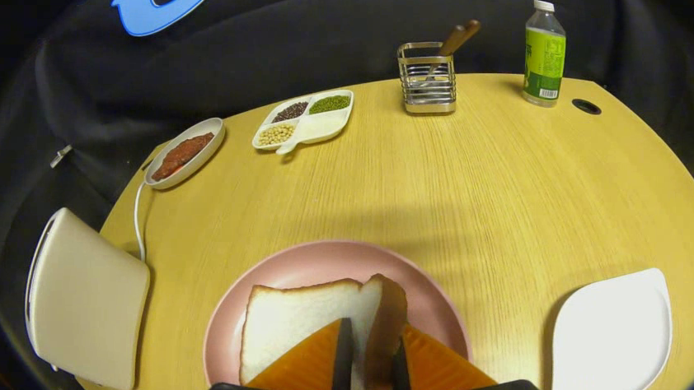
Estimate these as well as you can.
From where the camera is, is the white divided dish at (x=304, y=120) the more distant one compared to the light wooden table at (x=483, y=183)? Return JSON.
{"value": true}
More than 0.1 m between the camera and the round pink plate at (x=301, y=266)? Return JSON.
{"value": true}
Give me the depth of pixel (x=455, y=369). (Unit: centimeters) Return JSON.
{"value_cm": 7.9}
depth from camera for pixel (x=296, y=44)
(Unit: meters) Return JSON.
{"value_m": 0.464}
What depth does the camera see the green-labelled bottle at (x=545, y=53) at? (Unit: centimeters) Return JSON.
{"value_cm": 24.8}
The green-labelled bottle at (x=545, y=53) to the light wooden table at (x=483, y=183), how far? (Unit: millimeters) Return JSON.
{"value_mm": 260}
